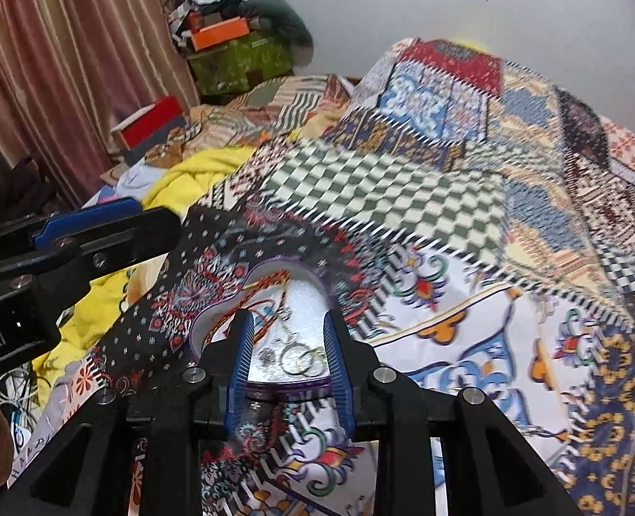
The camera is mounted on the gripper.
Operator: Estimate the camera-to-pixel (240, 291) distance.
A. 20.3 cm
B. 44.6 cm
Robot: A
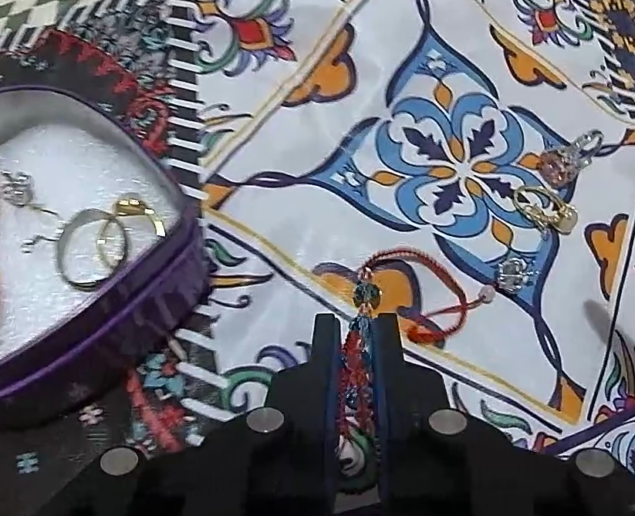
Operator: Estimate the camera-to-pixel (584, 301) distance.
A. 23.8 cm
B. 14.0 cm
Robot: B
